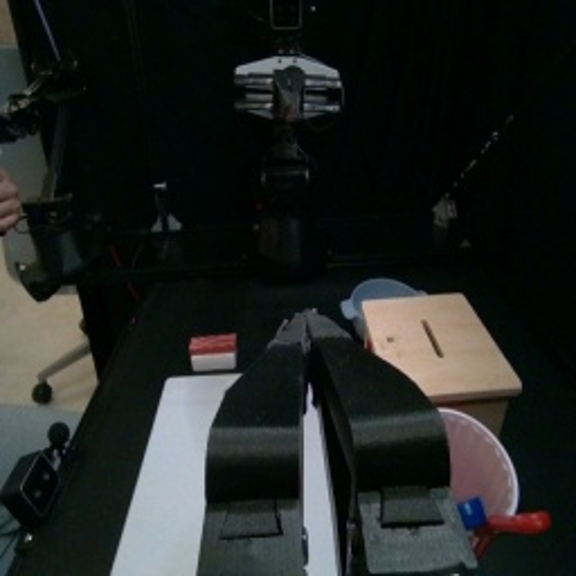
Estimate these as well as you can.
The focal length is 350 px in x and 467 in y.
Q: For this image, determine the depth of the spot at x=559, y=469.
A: I'd estimate 42.4 centimeters.
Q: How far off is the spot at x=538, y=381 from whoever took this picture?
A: The spot at x=538, y=381 sits about 52.2 centimeters away.
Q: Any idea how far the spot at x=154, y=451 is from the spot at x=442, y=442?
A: Looks like 44.7 centimeters.
